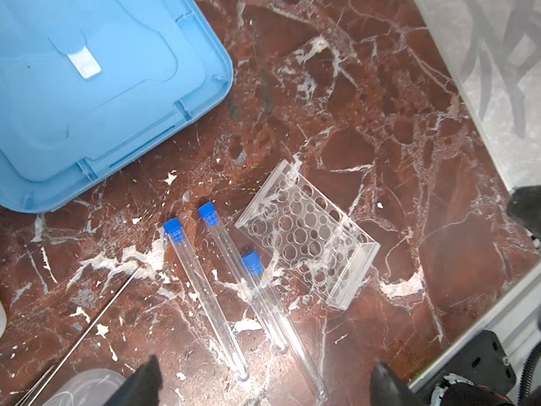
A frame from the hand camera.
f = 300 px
can u tell if the blue lid @ (52, 47) is left or right of gripper Answer: Left.
How far is the blue lid @ (52, 47) from me, looking through this camera? Answer: The depth is 28.4 cm.
I need to line up with the blue-capped test tube @ (172, 226). How far sideways? Answer: My estimate is 8.4 cm left.
What's the distance from the claw tips to the blue cap @ (208, 211)? Answer: Estimated at 21.8 cm.
To line the tool tip up with the blue lid @ (52, 47), do you move up or down in the image? Answer: It has to go up to point at the blue lid @ (52, 47).
From the camera, how far is the blue-capped test tube @ (172, 226)? Answer: Looks like 29.3 cm.
